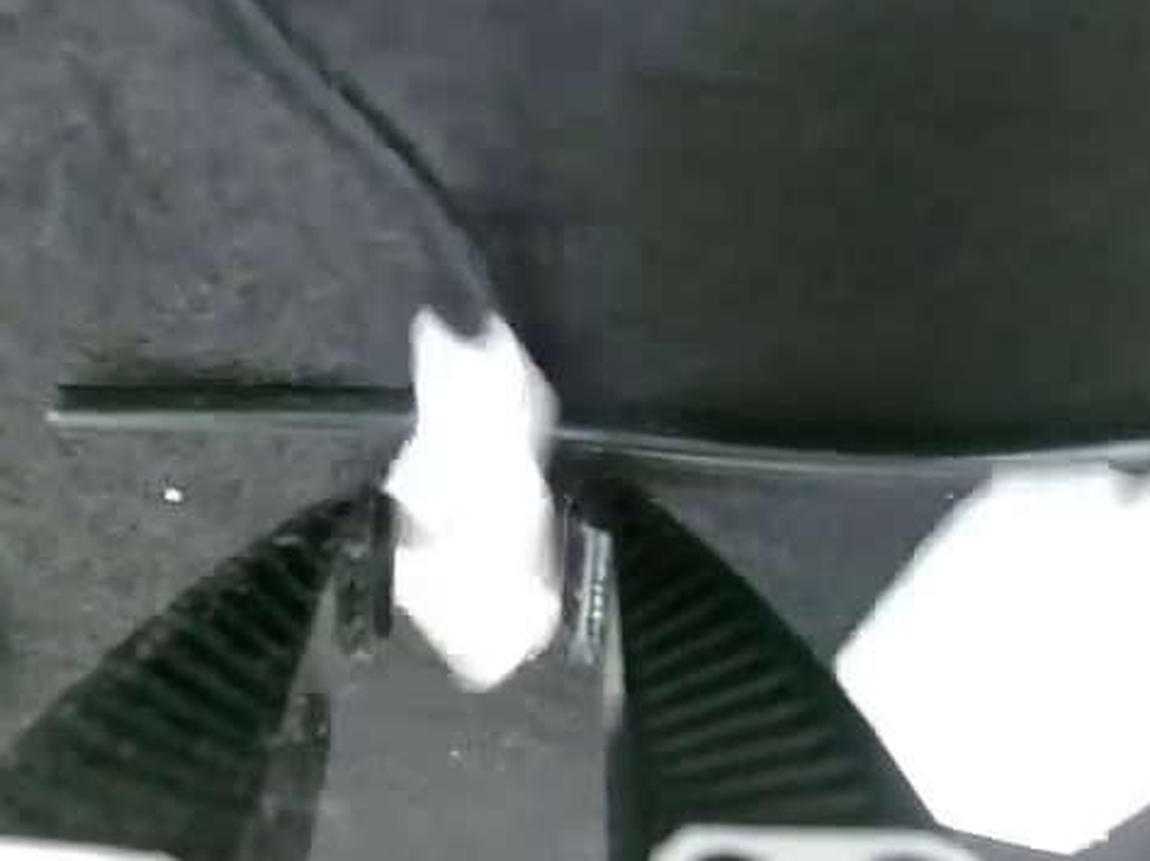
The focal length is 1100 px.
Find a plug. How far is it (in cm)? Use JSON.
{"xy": [480, 458], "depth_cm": 11.6}
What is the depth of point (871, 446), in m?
0.123
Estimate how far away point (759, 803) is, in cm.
8.3
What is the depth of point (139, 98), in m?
0.095
